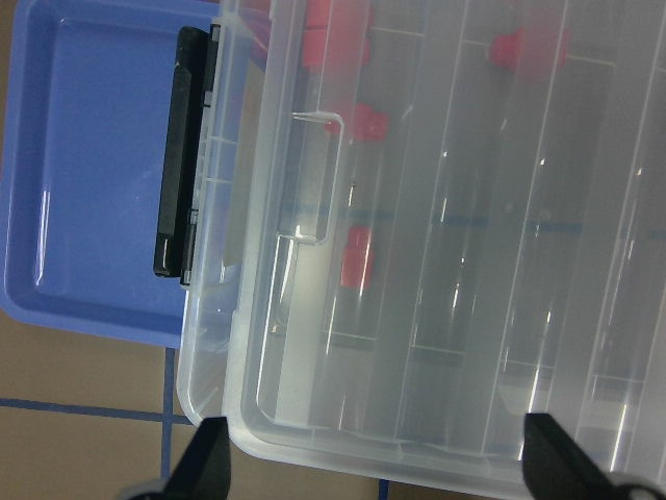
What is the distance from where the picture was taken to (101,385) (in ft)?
1.703

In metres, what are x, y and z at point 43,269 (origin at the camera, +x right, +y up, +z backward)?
(-0.309, -0.021, -0.505)

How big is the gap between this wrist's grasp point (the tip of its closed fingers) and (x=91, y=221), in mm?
439

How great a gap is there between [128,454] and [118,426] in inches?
1.33

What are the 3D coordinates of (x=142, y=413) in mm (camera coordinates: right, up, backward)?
(-212, -177, -521)

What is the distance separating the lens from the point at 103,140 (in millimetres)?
488

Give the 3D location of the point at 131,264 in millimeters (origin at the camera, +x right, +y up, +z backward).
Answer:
(-214, -16, -500)

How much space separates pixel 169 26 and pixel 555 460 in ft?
1.614

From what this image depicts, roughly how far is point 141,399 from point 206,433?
0.438 metres

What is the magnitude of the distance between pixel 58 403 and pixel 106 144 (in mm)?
286

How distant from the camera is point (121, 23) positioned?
0.472m

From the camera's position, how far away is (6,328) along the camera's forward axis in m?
0.515

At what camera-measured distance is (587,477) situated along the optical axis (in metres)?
0.111

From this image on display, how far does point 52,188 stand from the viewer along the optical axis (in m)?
0.495

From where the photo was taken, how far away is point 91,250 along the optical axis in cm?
50.1

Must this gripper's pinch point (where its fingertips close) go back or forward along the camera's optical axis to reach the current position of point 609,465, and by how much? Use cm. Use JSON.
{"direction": "forward", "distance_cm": 11.9}

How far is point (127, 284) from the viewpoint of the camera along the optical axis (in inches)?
19.78

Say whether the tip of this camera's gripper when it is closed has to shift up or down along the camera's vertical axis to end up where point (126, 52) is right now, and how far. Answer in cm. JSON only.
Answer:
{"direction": "up", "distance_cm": 25.4}

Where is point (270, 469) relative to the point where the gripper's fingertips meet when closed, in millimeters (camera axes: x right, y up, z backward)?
(-85, -180, -360)

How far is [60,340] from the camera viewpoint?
514 mm

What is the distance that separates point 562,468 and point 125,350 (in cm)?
48.6

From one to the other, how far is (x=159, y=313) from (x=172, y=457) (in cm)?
16.2
